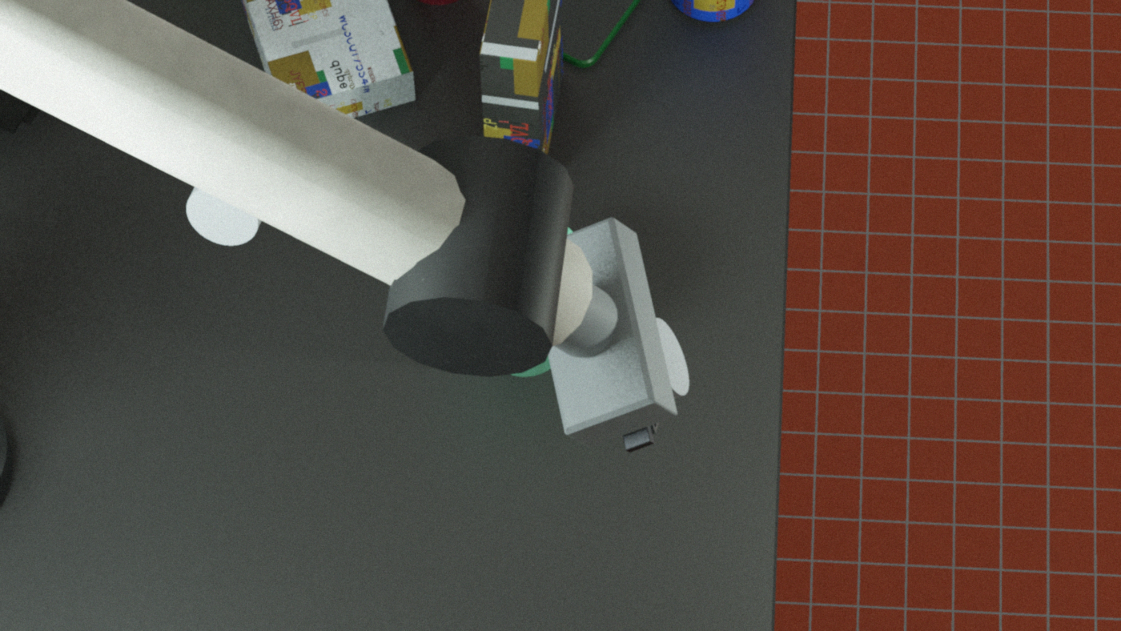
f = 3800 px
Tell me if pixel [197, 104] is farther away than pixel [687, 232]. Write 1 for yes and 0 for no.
0
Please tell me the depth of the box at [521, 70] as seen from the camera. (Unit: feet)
8.1 feet
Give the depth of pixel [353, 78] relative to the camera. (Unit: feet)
8.6 feet
